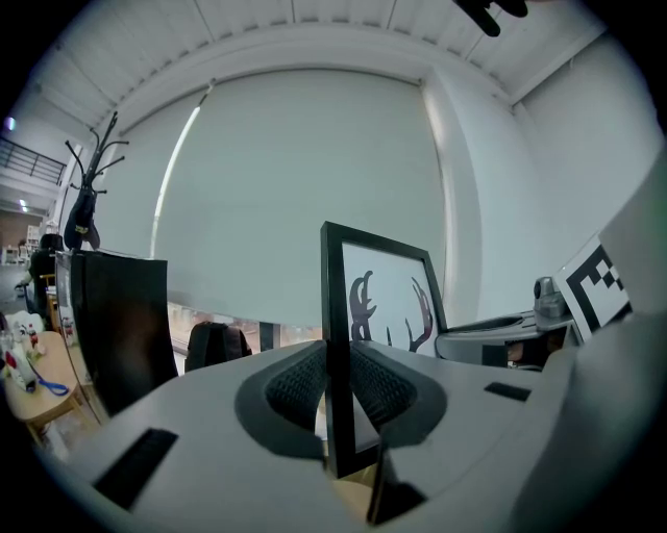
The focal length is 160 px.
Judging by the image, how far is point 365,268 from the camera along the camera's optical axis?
139mm

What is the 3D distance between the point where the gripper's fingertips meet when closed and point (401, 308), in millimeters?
64

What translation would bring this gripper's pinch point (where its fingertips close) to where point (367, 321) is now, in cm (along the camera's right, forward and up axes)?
(1.8, 1.5, 0.6)

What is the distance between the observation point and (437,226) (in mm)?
723

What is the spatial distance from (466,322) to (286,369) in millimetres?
854

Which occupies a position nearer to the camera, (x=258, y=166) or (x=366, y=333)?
(x=366, y=333)

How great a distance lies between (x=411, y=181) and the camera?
721mm

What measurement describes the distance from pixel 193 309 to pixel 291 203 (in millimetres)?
742

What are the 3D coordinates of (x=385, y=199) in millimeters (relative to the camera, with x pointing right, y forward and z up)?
(238, 708, 312)

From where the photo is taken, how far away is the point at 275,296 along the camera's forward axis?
0.660 m

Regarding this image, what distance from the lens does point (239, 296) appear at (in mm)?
650

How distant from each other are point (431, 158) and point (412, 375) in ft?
3.600

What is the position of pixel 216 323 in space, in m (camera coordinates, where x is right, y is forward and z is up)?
(-0.567, 0.615, -0.283)

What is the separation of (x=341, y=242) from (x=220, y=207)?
2.686 feet

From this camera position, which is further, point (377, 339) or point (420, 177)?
point (420, 177)

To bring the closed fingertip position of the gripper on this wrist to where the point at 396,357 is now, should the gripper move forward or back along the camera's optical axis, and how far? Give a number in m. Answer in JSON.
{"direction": "back", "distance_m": 0.033}

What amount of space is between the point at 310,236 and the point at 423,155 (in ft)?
2.654

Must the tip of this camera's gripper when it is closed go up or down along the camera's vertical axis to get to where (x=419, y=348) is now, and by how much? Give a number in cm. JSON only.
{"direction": "down", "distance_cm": 3.1}

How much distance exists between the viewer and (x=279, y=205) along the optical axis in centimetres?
67.3

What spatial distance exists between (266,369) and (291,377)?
1.4 cm

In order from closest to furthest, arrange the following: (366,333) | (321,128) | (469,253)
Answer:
(366,333) → (469,253) → (321,128)

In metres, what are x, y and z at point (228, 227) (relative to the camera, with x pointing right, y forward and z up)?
(-0.509, 0.656, 0.174)

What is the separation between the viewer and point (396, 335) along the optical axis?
13.0cm

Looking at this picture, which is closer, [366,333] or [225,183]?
[366,333]

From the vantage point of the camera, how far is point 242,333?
2.236 ft

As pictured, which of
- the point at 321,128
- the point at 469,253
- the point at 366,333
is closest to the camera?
the point at 366,333

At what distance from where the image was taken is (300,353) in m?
0.084
